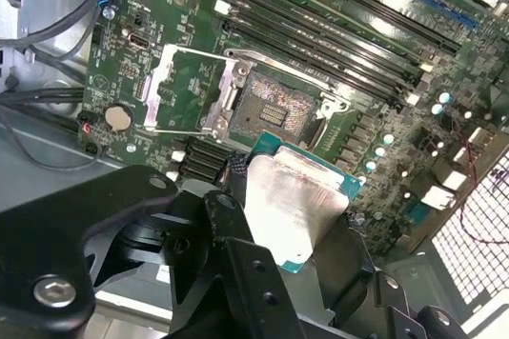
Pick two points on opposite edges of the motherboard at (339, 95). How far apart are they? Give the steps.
True span ≈ 28.8 cm
Edge pixels: (117, 13), (479, 147)
Apparent span = √((479 - 117)² + (147 - 13)²) = 386 px
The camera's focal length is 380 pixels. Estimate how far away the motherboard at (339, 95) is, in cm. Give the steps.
Distance from the camera = focal length · true span / apparent span = 380 · 28.8 / 386 = 28.4 cm
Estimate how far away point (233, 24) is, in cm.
26.0
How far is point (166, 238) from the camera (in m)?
0.106
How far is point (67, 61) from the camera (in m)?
0.294
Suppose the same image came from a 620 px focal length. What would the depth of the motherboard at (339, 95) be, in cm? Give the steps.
Distance from the camera = focal length · true span / apparent span = 620 · 28.8 / 386 = 46.3 cm
